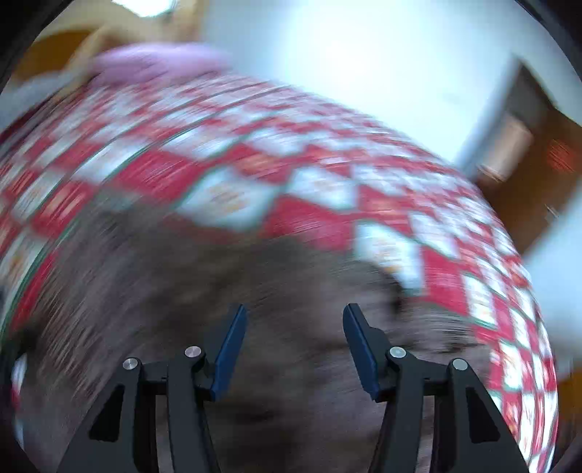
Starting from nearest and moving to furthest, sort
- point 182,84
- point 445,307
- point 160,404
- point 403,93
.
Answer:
point 160,404 < point 445,307 < point 182,84 < point 403,93

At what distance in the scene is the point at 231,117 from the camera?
33.6 centimetres

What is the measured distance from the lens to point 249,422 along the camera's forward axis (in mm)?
90

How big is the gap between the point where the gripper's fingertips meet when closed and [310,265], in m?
0.053

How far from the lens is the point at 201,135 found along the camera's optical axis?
0.268m

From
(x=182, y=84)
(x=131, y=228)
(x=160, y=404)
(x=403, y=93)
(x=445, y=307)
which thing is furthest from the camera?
(x=403, y=93)

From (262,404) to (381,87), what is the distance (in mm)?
1851

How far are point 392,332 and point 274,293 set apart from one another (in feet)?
0.329

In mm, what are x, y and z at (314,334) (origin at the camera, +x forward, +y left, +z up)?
(138, -14, -58)

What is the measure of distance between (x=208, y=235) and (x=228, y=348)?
0.108 metres

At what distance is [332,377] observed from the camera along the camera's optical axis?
0.398ft

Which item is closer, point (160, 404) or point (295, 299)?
point (160, 404)

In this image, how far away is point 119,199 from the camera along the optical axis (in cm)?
15.4

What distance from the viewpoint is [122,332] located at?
3.67 inches

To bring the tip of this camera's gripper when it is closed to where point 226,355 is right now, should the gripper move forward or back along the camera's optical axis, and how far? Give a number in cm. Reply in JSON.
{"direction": "back", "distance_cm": 5.9}

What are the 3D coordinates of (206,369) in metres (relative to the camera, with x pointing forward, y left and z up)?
(0.061, 0.029, -0.040)

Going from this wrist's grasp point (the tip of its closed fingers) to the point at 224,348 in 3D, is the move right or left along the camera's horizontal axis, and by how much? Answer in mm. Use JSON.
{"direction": "left", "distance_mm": 26}

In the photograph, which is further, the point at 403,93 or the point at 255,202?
the point at 403,93

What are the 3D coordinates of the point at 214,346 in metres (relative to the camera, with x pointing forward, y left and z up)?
(0.071, 0.029, -0.036)

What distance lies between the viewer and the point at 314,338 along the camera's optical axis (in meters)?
0.136

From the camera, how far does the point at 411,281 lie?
20.1 centimetres

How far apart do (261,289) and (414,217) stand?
0.254m

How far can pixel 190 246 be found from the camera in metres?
0.150

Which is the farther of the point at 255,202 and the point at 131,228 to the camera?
the point at 255,202

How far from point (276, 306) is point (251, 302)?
17 mm

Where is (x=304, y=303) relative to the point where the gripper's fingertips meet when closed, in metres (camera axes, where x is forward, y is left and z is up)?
(0.022, -0.006, -0.002)

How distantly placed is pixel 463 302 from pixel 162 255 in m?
0.317
